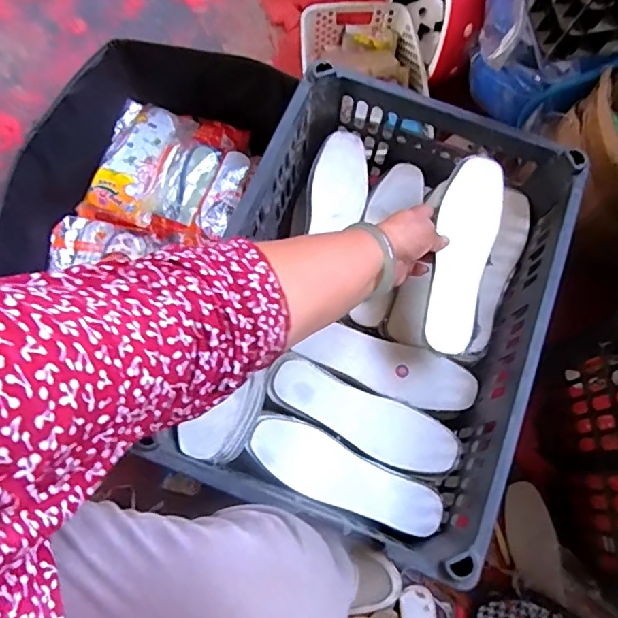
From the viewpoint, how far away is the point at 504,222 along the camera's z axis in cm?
66.6

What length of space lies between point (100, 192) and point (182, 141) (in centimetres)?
15.6

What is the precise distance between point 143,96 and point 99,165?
12.4 cm

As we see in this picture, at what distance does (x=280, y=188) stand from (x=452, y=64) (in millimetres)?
407

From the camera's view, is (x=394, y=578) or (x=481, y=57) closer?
(x=394, y=578)

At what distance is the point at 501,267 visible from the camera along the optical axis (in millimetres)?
659

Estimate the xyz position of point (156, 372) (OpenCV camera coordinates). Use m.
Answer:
(-0.076, 0.032, 0.259)

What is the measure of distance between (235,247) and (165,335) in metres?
0.113

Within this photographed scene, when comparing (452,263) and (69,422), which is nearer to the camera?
(69,422)

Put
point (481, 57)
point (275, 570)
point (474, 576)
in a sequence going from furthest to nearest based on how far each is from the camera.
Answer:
point (481, 57), point (474, 576), point (275, 570)

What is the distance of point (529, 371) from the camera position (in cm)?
50.6

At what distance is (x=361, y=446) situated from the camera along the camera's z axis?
0.594 meters

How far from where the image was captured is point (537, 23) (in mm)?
630

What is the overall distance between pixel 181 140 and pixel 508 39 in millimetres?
511

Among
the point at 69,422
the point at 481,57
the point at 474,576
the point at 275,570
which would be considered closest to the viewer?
the point at 69,422

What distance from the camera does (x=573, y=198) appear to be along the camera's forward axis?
57.5 centimetres

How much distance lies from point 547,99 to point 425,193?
0.697ft

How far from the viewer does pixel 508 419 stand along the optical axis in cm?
50.6

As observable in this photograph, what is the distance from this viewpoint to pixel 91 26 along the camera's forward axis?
0.956 m

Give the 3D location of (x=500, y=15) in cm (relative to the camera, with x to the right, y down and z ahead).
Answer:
(27.9, -42.8, 75.6)

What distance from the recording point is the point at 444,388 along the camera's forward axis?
615mm

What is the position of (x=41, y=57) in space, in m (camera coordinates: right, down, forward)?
(-0.486, -0.456, 0.942)

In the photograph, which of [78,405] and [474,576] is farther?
[474,576]
